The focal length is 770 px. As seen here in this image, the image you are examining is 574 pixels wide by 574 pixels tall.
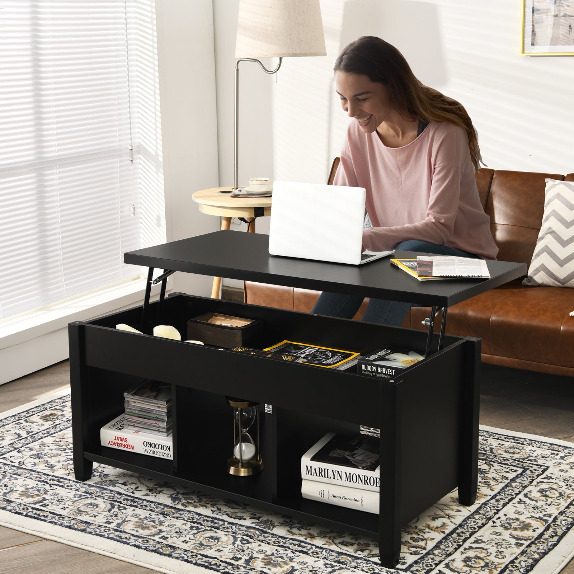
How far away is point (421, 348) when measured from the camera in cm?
191

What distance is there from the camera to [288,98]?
12.6 ft

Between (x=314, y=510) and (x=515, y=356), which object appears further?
(x=515, y=356)

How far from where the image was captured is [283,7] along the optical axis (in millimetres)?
3188

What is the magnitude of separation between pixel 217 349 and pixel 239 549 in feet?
1.47

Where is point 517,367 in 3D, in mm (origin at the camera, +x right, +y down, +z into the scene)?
(758, 265, 2537)

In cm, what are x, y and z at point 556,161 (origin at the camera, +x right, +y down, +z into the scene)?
(112, -52, 320)

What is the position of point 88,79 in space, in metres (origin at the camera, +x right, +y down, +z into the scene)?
(-0.86, -0.90, 3.34)

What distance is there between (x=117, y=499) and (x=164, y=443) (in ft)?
0.60

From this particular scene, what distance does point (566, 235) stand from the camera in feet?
8.97

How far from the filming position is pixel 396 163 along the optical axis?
2562 millimetres

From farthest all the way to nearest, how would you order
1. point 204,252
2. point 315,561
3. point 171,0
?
point 171,0 → point 204,252 → point 315,561

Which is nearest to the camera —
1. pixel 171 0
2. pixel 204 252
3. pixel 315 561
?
pixel 315 561

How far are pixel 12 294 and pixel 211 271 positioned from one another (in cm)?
151

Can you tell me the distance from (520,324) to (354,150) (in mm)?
805

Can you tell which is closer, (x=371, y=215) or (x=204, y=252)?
(x=204, y=252)

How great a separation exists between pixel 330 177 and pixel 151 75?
40.4 inches

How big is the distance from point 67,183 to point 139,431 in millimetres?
1582

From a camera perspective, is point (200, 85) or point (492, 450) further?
point (200, 85)

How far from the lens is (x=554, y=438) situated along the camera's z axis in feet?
7.79

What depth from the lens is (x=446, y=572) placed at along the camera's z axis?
164cm

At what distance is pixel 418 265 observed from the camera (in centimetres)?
176

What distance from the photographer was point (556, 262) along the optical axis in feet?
8.98
